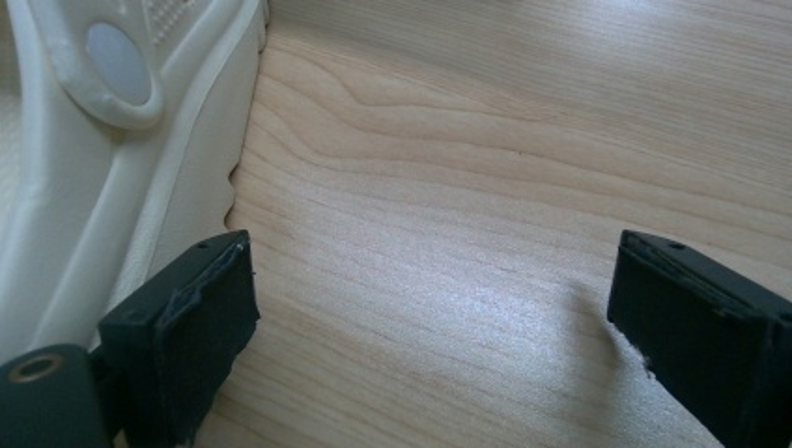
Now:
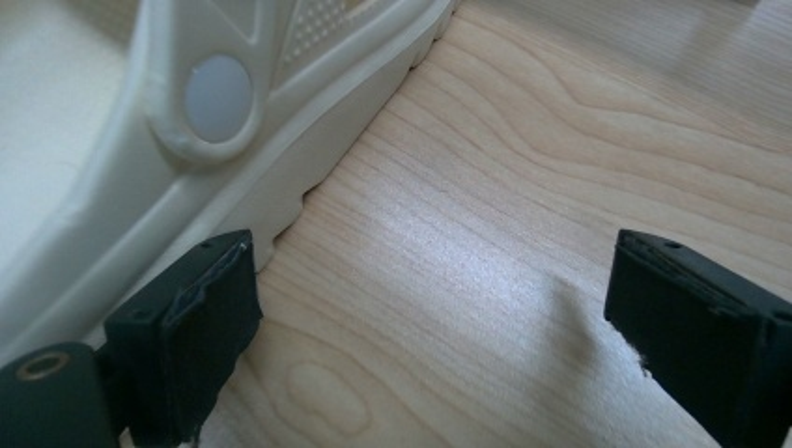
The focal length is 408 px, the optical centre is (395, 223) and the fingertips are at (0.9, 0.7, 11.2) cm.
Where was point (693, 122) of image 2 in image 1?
[465, 105]
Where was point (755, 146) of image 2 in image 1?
[518, 118]
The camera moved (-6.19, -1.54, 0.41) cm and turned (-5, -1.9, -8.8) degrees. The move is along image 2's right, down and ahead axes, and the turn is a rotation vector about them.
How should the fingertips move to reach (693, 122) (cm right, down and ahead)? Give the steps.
Same point in image 1: (465, 105)
Lens distortion: small
With the camera's turn undone = (465, 105) rotated by (5, 1.9, 8.8) degrees = (502, 78)
Parallax in x = 502 - 693 = -191 px
Pixels from centre = 502 - 395 = 107 px
Depth = (focal length * move right - pixels from centre * move ahead) / parallax = (408 * (-6.19) - 107 * 0.41) / (-191) = (-2525.52 - 43.87) / (-191) = -2569.39 / (-191) = 13.5 cm
Right of the camera ≈ 10.0 cm
Down from the camera ≈ -3.4 cm
Offset = (right, down, depth) - fingertips = (10.0, -3.4, 13.5) - (0.9, 0.7, 11.2) = (9.1, -4.1, 2.3) cm
Between the fingers? no
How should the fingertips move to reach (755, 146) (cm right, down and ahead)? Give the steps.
Same point in image 1: (518, 118)
Lens distortion: small
With the camera's turn undone = (518, 118) rotated by (5, 1.9, 8.8) degrees = (554, 100)
Parallax in x = 554 - 755 = -201 px
Pixels from centre = 554 - 395 = 159 px
Depth = (focal length * move right - pixels from centre * move ahead) / parallax = (408 * (-6.19) - 159 * 0.41) / (-201) = (-2525.52 - 65.19) / (-201) = -2590.71 / (-201) = 12.9 cm
Right of the camera = (x - centre x) * depth / focal length = (755 - 395) * 12.9 / 408 = 11.4 cm
Down from the camera = (y - centre y) * depth / focal length = (146 - 223) * 12.9 / 408 = -2.4 cm
Offset = (right, down, depth) - fingertips = (11.4, -2.4, 12.9) - (0.9, 0.7, 11.2) = (10.5, -3.1, 1.7) cm
Between the fingers? no
